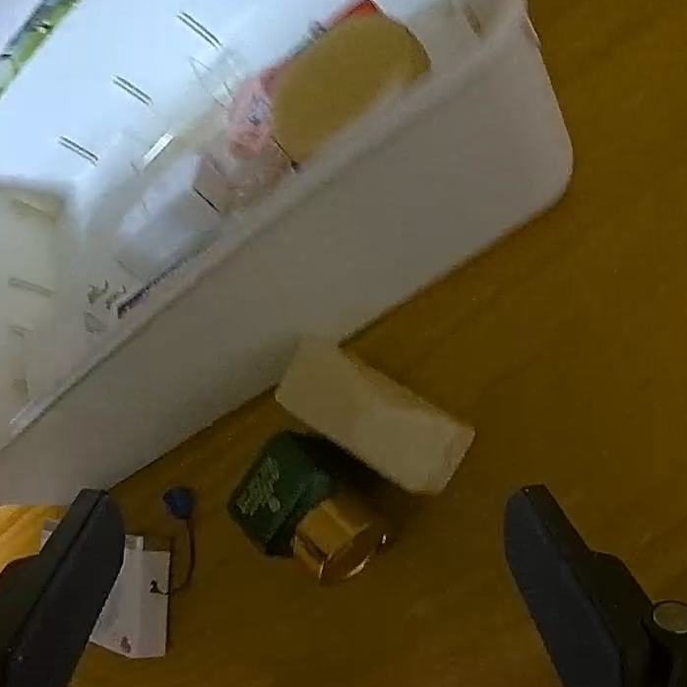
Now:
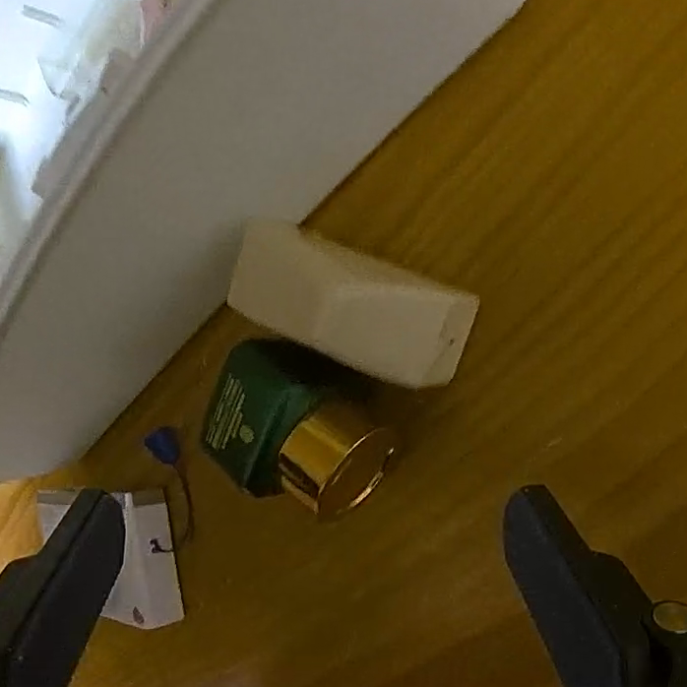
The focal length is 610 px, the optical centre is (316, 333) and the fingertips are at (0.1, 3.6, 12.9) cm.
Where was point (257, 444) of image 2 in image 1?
[282, 514]
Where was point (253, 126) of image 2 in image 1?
[327, 265]
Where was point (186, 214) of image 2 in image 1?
[255, 321]
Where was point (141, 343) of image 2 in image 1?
[182, 414]
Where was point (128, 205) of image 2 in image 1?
[214, 304]
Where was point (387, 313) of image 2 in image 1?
[407, 433]
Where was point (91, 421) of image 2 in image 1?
[115, 469]
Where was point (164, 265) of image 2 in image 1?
[225, 356]
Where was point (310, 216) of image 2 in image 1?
[350, 338]
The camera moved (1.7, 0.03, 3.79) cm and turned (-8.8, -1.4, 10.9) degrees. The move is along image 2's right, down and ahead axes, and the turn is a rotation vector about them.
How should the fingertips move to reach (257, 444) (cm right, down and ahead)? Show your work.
Match in image 1: (282, 514)
Lens distortion: small
With the camera's turn undone = (282, 514) rotated by (8.8, 1.4, -10.9) degrees = (323, 418)
Parallax in x = 323 - 257 = 66 px
Pixels from centre = 323 - 316 = 7 px
Depth = (focal length * move right - pixels from centre * move ahead) / parallax = (610 * 1.7 - 7 * 3.79) / 66 = (1037 - 26.53) / 66 = 1010.47 / 66 = 15.3 cm
Right of the camera = (x - centre x) * depth / focal length = (257 - 316) * 15.3 / 610 = -1.5 cm
Down from the camera = (y - centre y) * depth / focal length = (444 - 333) * 15.3 / 610 = 2.8 cm
From the fingertips = (right, down, depth) - fingertips = (-1.5, 2.8, 15.3) - (0.1, 3.6, 12.9) = (-1.6, -0.8, 2.4) cm
Would closing now pinch that exact spot? no
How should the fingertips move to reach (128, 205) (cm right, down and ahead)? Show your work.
Match in image 1: (214, 304)
Lens distortion: too large to triangulate
Estimated depth: about 14.0 cm
Right of the camera: about -4.6 cm
Down from the camera: about -3.1 cm
From the fingertips = (right, down, depth) - fingertips = (-4.6, -3.1, 14.0) - (0.1, 3.6, 12.9) = (-4.7, -6.7, 1.1) cm
Would closing now pinch that exact spot? no
